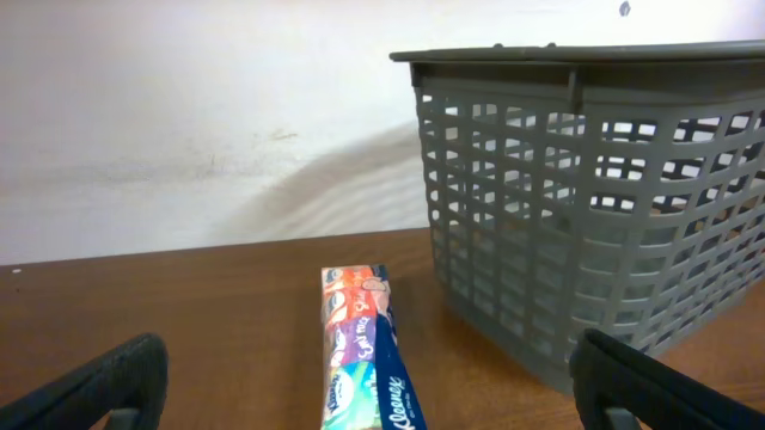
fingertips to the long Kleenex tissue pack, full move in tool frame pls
left by 0.3 inches; down by 6.3 inches; forward by 4.5 inches
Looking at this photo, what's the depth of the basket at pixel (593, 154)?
about 8.9 inches
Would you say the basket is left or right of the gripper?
right
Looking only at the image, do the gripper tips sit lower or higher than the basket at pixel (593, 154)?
lower
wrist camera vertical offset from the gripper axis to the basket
up by 0.2 inches
